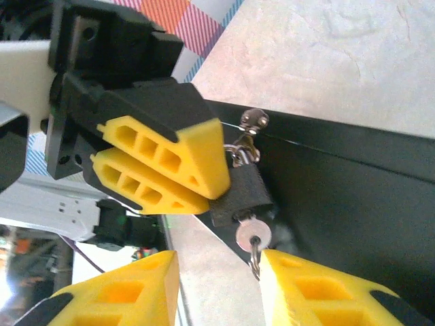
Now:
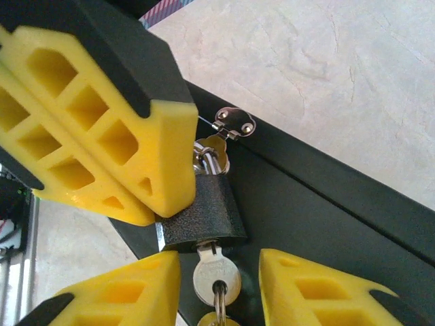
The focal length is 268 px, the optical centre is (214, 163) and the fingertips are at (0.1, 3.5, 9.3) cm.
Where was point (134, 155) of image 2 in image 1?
[180, 165]
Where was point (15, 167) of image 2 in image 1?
[126, 201]
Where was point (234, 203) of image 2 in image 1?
[261, 180]
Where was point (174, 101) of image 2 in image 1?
[194, 124]
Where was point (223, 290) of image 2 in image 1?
[257, 242]
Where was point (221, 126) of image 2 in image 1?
[246, 127]
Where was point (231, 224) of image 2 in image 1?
[259, 196]
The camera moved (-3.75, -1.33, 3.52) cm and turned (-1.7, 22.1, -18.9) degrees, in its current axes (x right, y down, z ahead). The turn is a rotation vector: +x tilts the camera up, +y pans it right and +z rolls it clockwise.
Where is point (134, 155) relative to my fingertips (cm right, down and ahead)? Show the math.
Same point in image 1: (180, 165)
Lens distortion: small
Corrected for the turn = (180, 165) rotated by (1.7, -22.1, 18.9) degrees = (68, 126)
Shift in x = 68 − 134 = -66 px
Pixels from centre = 68 − 214 = -146 px
Depth = (focal length × move right − pixels from centre × move ahead) ÷ shift = (268 × (-3.75) − (-146) × 3.52) ÷ (-66) = (-1005 − (-513.92)) ÷ (-66) = -491.08 ÷ (-66) = 7.4 cm
Right of the camera = (x − centre x) × depth ÷ focal length = (134 − 214) × 7.4 ÷ 268 = -2.2 cm
Down from the camera = (y − centre y) × depth ÷ focal length = (155 − 163) × 7.4 ÷ 268 = -0.2 cm
From the fingertips = (right, down, depth) − fingertips = (-2.2, -0.2, 7.4) − (0.1, 3.5, 9.3) = (-2.3, -3.7, -1.9) cm
Between the fingers? no
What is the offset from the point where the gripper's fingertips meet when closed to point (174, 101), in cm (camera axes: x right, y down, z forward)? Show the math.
Same point in image 1: (194, 124)
Lens distortion: small
Corrected for the turn = (194, 124) rotated by (1.7, -22.1, 18.9) degrees = (100, 88)
Shift in x = 100 − 174 = -74 px
Pixels from centre = 100 − 214 = -114 px
Depth = (focal length × move right − pixels from centre × move ahead) ÷ shift = (268 × (-3.75) − (-114) × 3.52) ÷ (-74) = (-1005 − (-401.28)) ÷ (-74) = -603.72 ÷ (-74) = 8.2 cm
Right of the camera = (x − centre x) × depth ÷ focal length = (174 − 214) × 8.2 ÷ 268 = -1.2 cm
Down from the camera = (y − centre y) × depth ÷ focal length = (101 − 163) × 8.2 ÷ 268 = -1.9 cm
From the fingertips = (right, down, depth) − fingertips = (-1.2, -1.9, 8.2) − (0.1, 3.5, 9.3) = (-1.3, -5.4, -1.1) cm
Between the fingers? no
